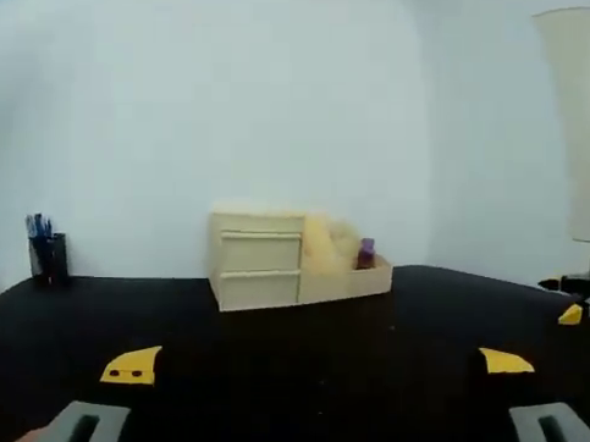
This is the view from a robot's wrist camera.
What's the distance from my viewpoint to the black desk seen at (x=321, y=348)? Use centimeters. 26.9 centimeters
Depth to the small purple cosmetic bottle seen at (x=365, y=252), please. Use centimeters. 51.1 centimeters
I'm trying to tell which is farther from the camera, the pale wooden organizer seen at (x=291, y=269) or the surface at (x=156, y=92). the surface at (x=156, y=92)
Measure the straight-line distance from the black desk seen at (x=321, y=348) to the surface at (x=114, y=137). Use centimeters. 56.6 centimeters
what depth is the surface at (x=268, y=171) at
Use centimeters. 59.7 centimeters
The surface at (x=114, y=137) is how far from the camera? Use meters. 0.441 meters
